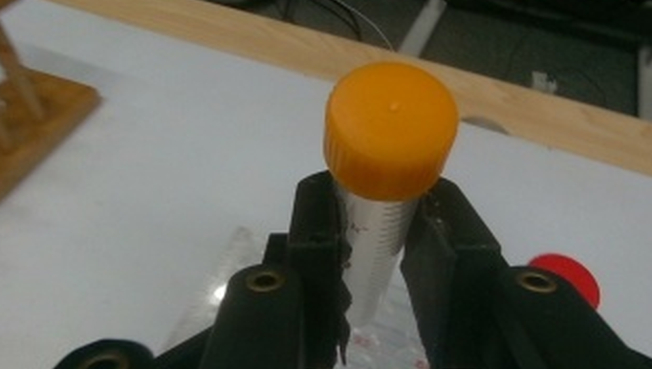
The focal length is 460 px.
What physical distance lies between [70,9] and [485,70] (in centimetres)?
127.8

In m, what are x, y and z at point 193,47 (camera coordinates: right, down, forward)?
(-0.114, -0.119, 0.395)

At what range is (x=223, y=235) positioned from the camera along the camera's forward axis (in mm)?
276

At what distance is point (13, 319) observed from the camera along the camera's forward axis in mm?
235

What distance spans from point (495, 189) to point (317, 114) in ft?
0.463

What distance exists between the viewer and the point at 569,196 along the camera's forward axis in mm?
312

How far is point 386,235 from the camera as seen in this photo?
0.084 meters

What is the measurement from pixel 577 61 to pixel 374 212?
5.580 ft

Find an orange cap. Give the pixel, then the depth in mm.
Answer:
(390,143), 56 mm

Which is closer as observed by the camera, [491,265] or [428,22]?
[491,265]

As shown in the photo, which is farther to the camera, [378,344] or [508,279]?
[378,344]

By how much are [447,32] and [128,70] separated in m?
1.408

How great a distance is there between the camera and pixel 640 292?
26.6 centimetres

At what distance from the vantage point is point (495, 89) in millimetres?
416

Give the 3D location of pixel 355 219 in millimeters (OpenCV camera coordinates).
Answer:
(5, 6, 81)

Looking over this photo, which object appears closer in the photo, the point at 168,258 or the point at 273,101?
the point at 168,258

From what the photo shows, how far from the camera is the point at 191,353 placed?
6.8cm

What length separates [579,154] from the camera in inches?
14.44
